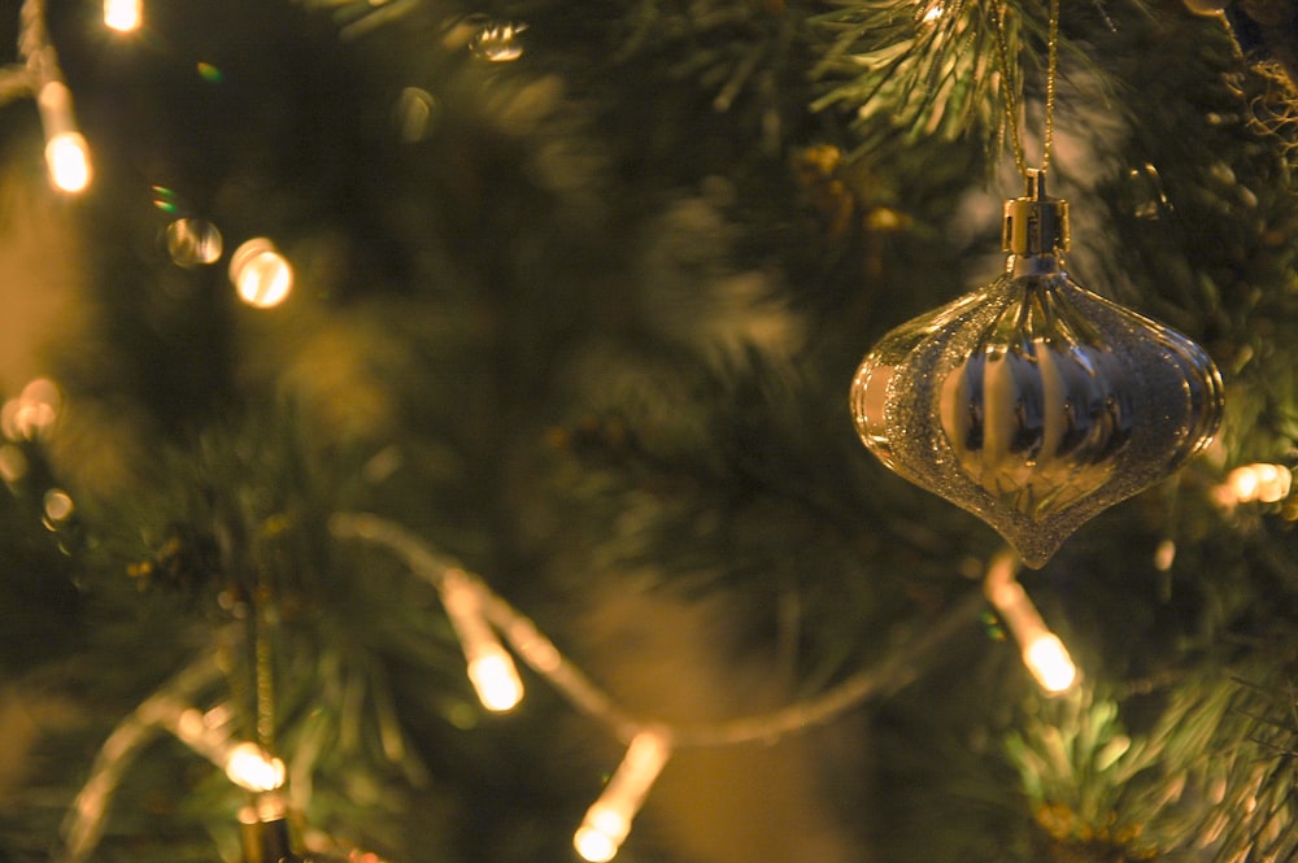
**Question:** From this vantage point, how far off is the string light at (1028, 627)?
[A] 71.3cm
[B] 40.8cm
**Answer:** B

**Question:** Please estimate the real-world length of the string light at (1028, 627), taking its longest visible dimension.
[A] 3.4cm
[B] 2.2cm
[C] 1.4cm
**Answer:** A

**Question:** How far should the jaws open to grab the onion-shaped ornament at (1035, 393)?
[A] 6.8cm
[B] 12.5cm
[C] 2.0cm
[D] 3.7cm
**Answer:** A

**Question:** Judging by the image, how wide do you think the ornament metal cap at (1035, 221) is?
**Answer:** 1.1cm

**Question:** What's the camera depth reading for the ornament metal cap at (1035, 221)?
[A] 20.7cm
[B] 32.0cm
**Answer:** B

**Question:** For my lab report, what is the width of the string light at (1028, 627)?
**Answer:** 0.8cm

